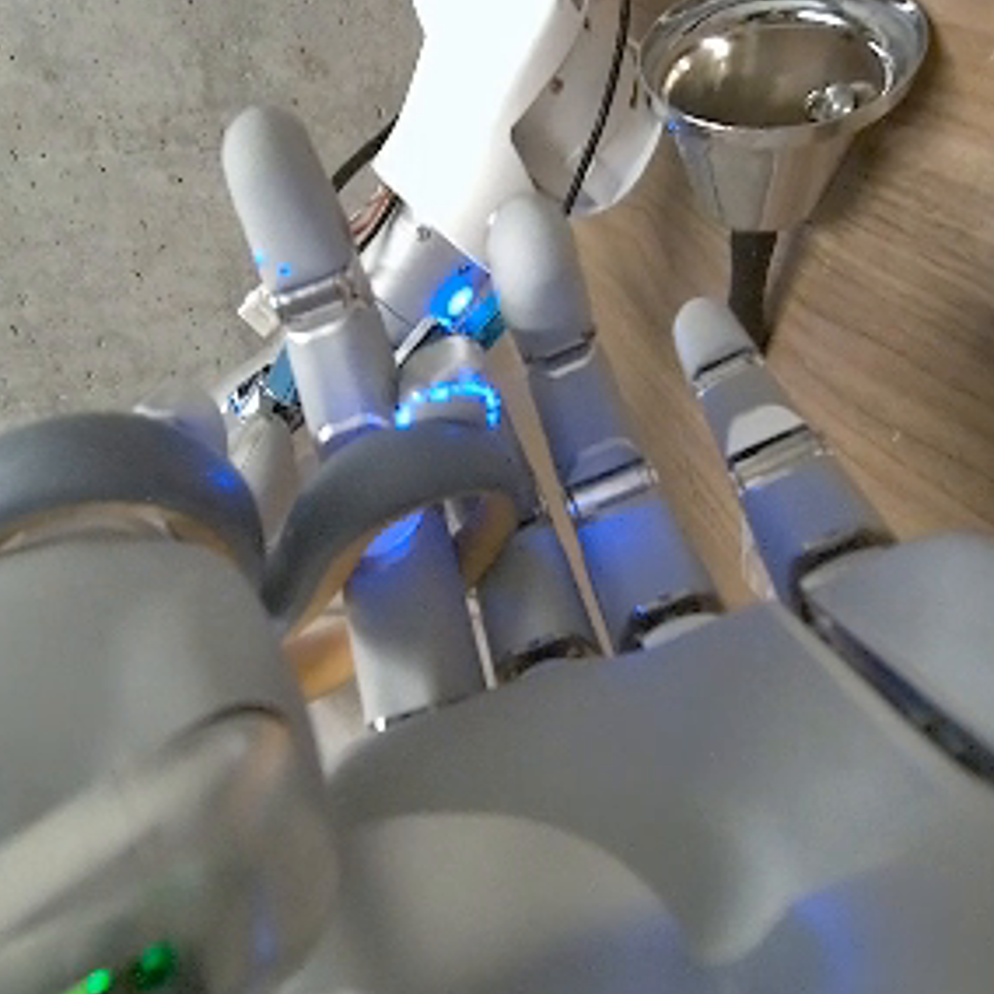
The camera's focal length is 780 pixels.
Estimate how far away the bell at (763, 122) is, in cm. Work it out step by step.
Actual span ≈ 7.0 cm
Endpoints: (640, 48), (838, 167)
Span in pixels = √((838 − 640)² + (167 − 48)²) = 231 px
Depth = focal length × actual span ÷ span in pixels = 780 × 7.0 ÷ 231 = 23.6 cm
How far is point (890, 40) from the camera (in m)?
0.221
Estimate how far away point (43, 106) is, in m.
0.790
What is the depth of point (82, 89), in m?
0.789
